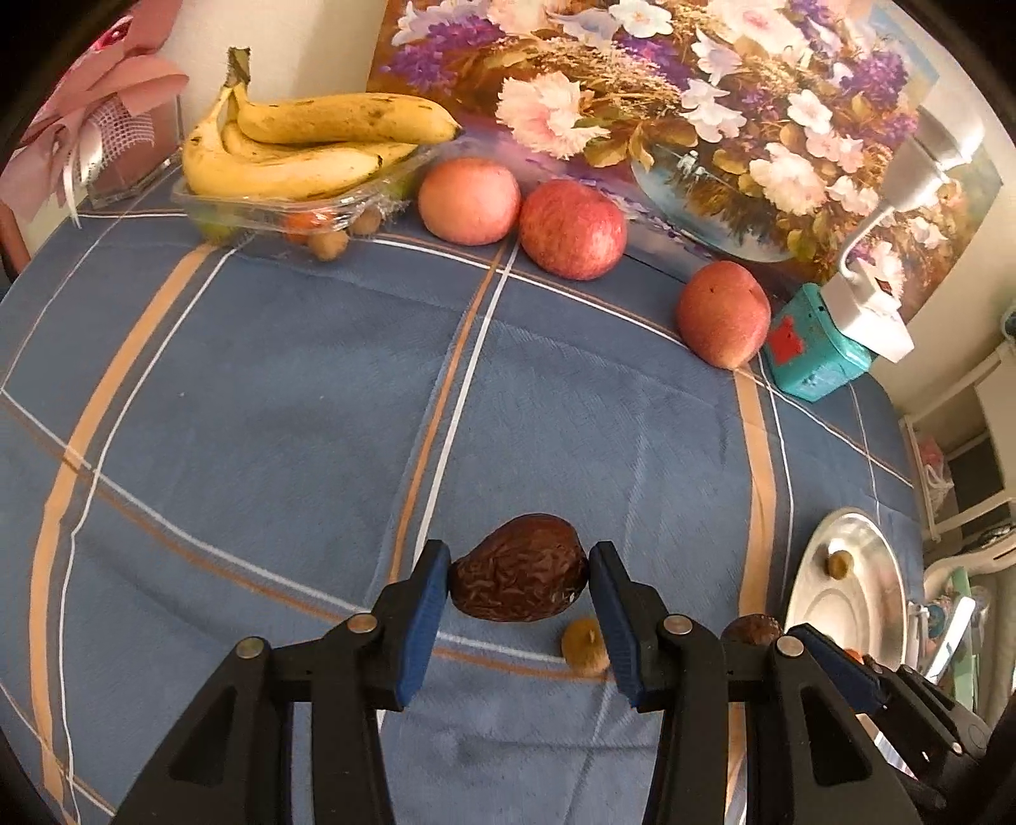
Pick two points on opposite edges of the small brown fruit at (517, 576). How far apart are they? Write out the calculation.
Actual span ~ 3.0 cm
Endpoints: (501, 526), (533, 621)
Span in the image = sqrt((533 - 501)**2 + (621 - 526)**2) = 100 px
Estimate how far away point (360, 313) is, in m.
0.205
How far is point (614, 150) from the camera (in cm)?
22.8
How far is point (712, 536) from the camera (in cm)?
20.5
